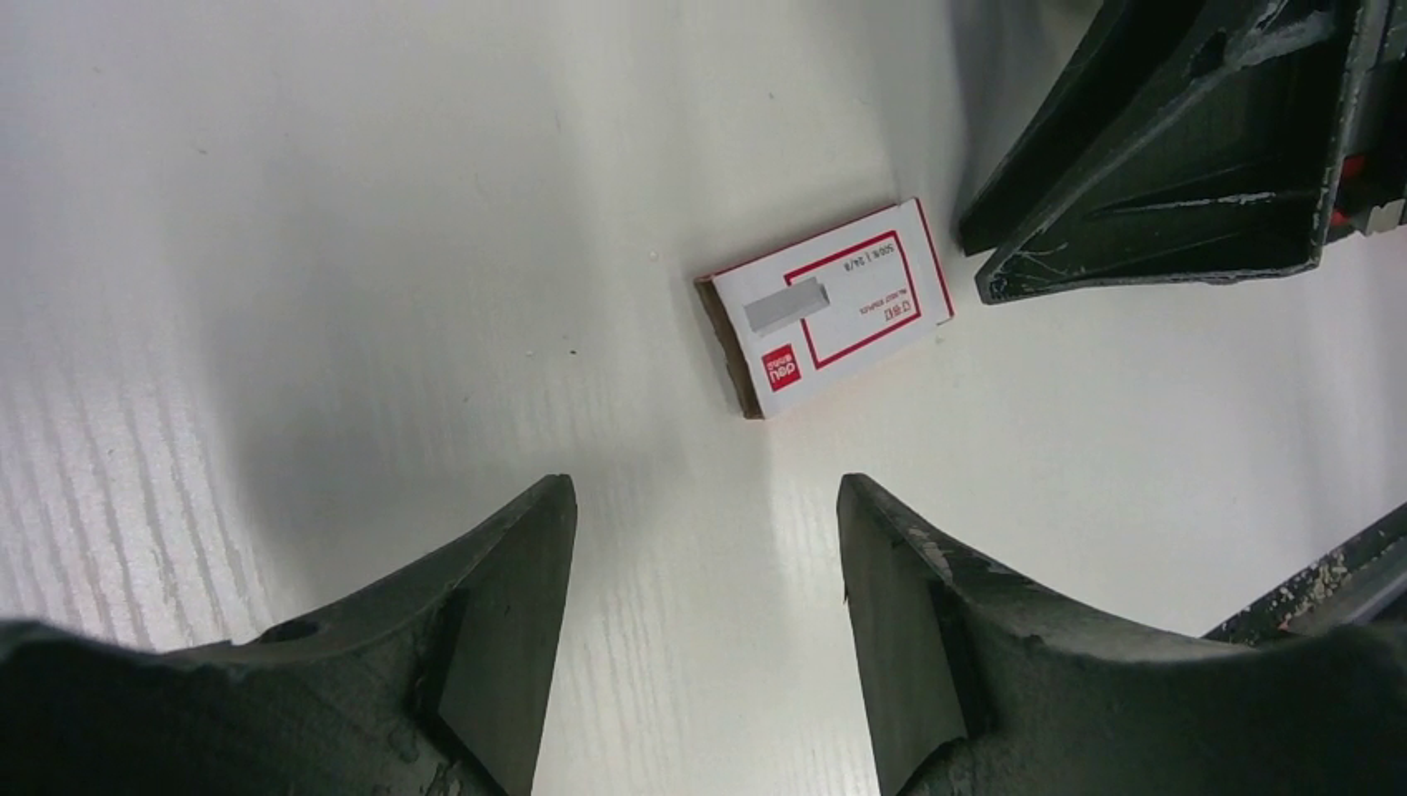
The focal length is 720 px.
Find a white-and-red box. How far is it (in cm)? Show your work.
Location: (818, 307)
Opposite edges: (807, 241), (856, 372)
Size in the image = √((856 − 807)² + (372 − 241)²) = 140 px
Real size ≈ 3.8 cm
Distance = focal length × real size / size in the image = 720 × 3.8 / 140 = 19.5 cm
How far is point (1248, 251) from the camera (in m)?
0.186
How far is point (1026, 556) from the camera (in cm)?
25.2
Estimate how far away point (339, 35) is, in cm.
14.5
